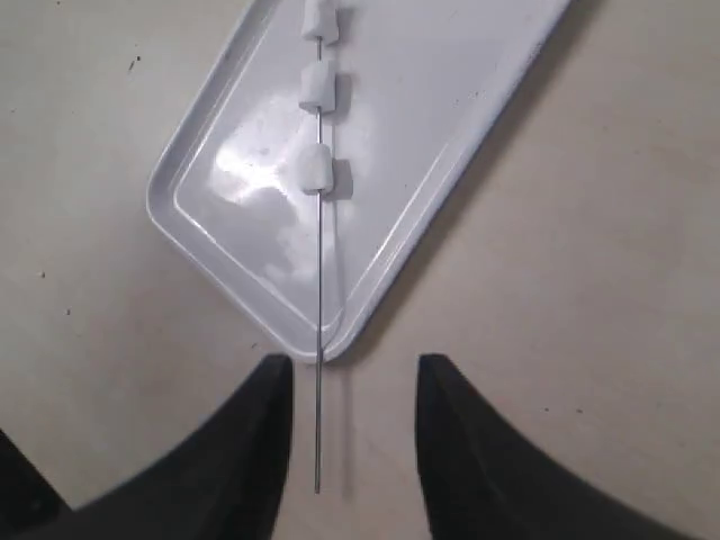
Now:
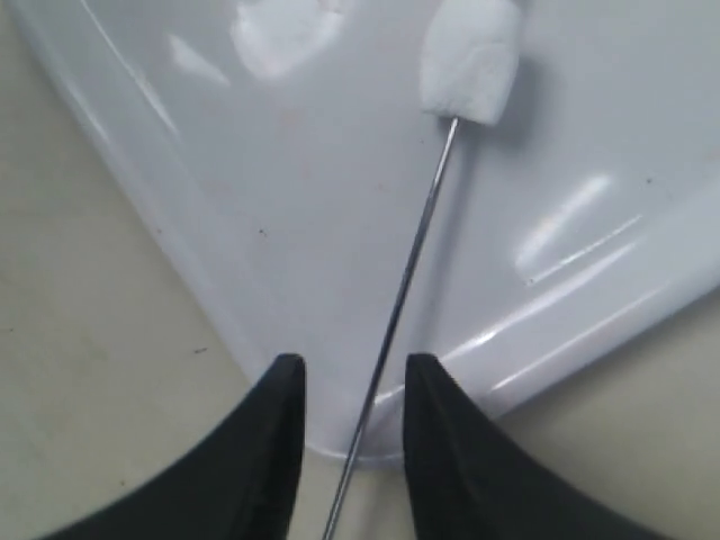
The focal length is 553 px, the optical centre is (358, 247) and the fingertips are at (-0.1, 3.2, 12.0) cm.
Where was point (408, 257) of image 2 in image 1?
[318, 257]
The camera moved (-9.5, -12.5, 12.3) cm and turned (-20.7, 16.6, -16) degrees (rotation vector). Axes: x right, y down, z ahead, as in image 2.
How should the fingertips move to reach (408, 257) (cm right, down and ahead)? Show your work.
In image 1: (318, 257)
Lens distortion: small
With the camera's turn undone = (318, 257) rotated by (20.7, -16.6, 16) degrees = (170, 6)
Shift in y = 6 - 257 = -251 px
Pixels from centre = 6 - 247 = -241 px
Depth = (focal length * move down - pixels from centre * move ahead) / shift = (553 * (-12.5) - (-241) * 12.3) / (-251) = (-6912.5 - (-2964.3)) / (-251) = -3948.2 / (-251) = 15.7 cm
Right of the camera = (x - centre x) * depth / focal length = (408 - 358) * 15.7 / 553 = 1.4 cm
Down from the camera = (y - centre y) * depth / focal length = (257 - 247) * 15.7 / 553 = 0.3 cm
Offset = (right, down, depth) - fingertips = (1.4, 0.3, 15.7) - (-0.1, 3.2, 12.0) = (1.5, -2.9, 3.7) cm
Is that point where the fingertips would close? no
